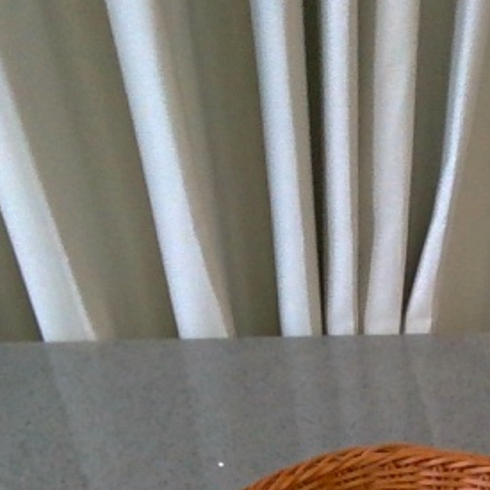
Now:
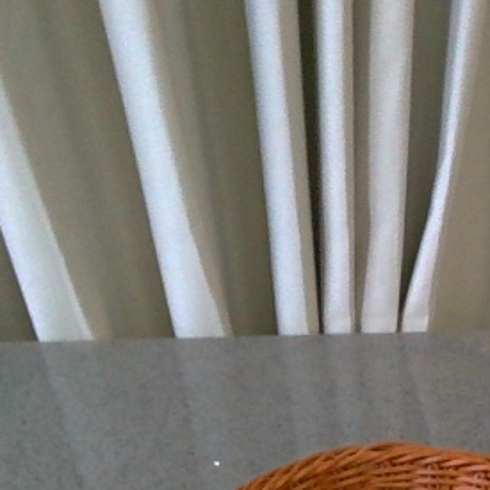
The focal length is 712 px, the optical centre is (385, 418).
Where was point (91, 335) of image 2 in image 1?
[95, 336]
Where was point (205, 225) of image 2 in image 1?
[209, 226]
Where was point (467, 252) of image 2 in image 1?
[471, 254]
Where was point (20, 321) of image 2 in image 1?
[25, 321]
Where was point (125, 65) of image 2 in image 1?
[131, 66]
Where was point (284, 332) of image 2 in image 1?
[287, 333]
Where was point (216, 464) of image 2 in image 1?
[220, 465]
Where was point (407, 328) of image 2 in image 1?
[410, 330]
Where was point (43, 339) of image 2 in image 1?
[48, 339]
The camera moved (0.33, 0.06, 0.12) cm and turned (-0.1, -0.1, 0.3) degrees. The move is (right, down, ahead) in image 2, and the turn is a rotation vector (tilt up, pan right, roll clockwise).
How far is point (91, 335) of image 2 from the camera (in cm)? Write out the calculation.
Same point in image 1: (95, 336)
Lens distortion: small
Without the rotation = (95, 336) rotated by (0.1, 0.1, -0.3) degrees = (96, 336)
Disparity in x = 96 − 91 = 5 px, too small to triangulate
Depth by eye ≈ 67.2 cm
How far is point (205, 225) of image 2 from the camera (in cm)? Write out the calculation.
Same point in image 1: (209, 226)
Lens distortion: small
Without the rotation = (209, 226) rotated by (0.1, 0.1, -0.3) degrees = (209, 226)
Disparity in x = 209 − 205 = 4 px, too small to triangulate
Depth by eye ≈ 61.6 cm
